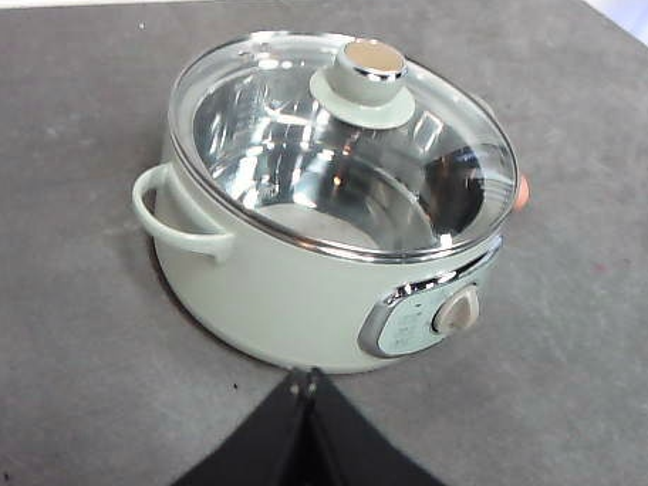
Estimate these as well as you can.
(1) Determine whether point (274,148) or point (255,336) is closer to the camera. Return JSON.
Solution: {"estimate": "point (255,336)"}
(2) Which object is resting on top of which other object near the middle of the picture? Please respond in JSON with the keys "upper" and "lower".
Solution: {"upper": "glass lid", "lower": "pot"}
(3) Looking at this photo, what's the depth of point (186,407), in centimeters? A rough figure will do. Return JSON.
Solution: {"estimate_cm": 42}
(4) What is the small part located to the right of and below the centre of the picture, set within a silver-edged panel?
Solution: A control knob
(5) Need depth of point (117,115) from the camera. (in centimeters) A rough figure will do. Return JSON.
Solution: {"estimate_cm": 62}
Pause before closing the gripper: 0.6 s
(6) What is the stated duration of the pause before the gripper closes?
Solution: 0.6 s
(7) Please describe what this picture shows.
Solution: The picture shows a pale green electric pot with a glass lid standing on a dark grey surface, with the dark tips of a gripper visible at the bottom edge.
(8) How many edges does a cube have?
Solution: A cube has twelve edges.
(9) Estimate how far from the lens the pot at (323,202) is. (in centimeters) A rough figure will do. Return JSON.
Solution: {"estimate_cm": 56}
